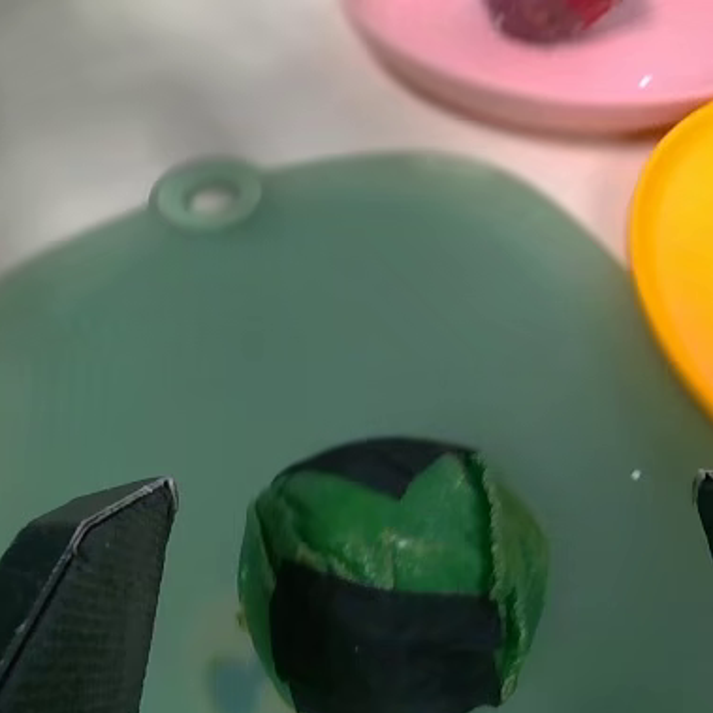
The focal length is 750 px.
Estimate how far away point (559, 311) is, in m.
0.225
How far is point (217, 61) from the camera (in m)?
0.293
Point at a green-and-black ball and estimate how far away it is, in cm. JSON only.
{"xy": [392, 584], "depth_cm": 12.8}
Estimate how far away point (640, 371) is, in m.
0.213
